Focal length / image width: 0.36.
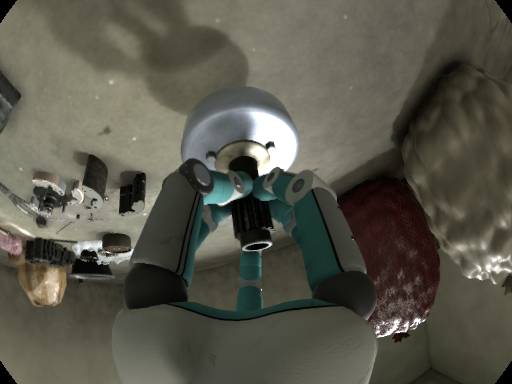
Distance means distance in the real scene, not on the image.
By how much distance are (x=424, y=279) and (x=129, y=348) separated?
847 millimetres

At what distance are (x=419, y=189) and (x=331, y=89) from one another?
0.39 metres

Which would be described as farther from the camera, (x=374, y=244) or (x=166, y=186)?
(x=374, y=244)

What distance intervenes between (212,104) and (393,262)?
0.75 meters

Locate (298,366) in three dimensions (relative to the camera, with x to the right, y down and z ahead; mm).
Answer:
(7, 30, 21)

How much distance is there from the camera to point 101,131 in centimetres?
18.7

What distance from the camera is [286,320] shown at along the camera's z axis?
30mm

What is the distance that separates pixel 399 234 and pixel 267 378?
741 mm

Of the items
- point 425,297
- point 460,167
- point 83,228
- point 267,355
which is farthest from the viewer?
point 425,297

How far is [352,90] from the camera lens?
258mm

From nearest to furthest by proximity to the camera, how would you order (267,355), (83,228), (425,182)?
(267,355) → (425,182) → (83,228)

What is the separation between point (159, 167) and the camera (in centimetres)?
30.0

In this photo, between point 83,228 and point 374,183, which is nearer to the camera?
point 83,228

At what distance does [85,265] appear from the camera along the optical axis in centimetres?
58.1

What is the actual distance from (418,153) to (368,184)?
37.0 cm

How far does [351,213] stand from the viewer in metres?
0.68

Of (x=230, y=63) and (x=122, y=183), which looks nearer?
(x=230, y=63)

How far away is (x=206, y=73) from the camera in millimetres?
182

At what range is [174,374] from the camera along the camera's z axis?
0.02 metres

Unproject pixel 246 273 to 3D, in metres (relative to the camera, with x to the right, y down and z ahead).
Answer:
(-0.007, 0.063, 0.134)

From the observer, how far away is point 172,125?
23.4 cm

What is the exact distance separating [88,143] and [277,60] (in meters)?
0.29

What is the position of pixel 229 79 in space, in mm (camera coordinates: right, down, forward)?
(-33, -140, 199)
